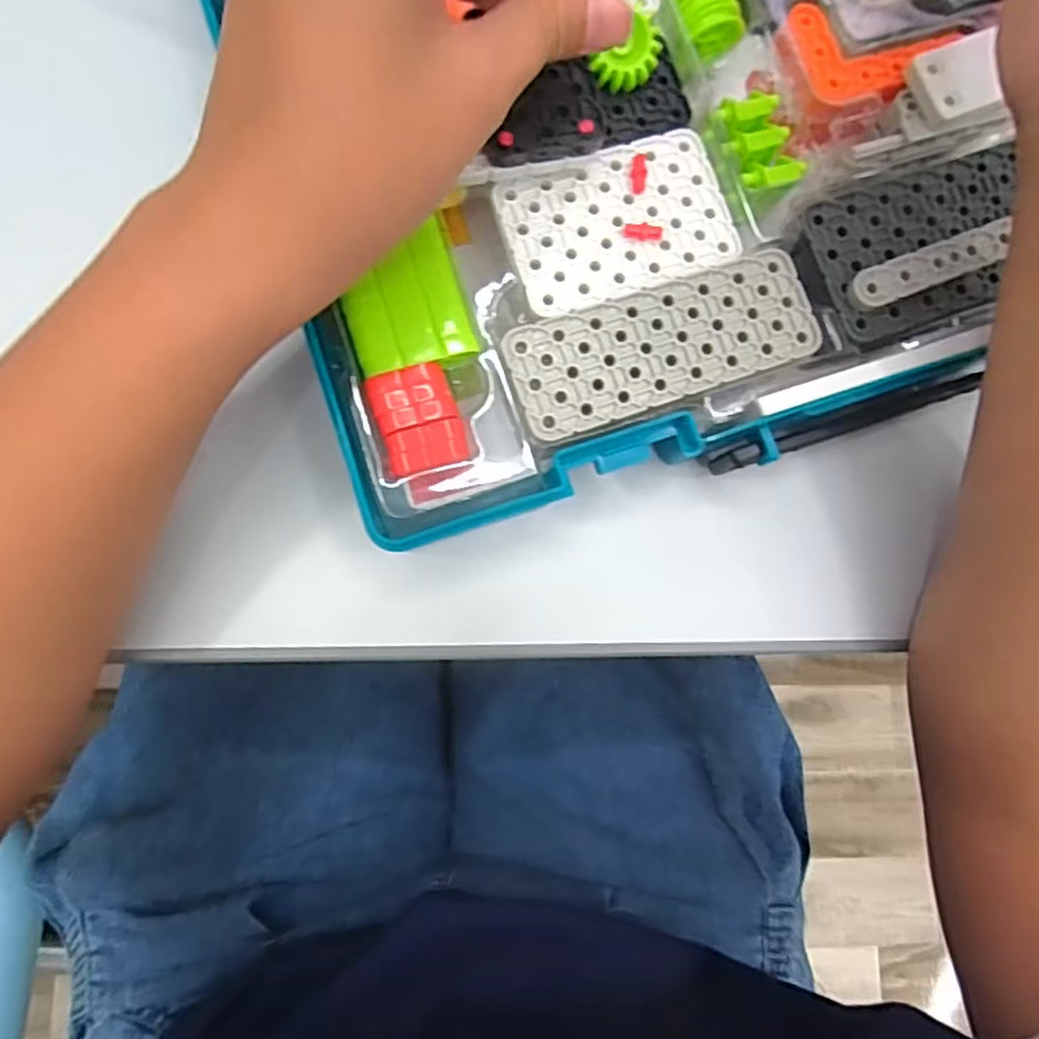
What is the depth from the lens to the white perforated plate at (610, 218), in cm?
23.6
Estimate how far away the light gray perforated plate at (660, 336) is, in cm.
22.8
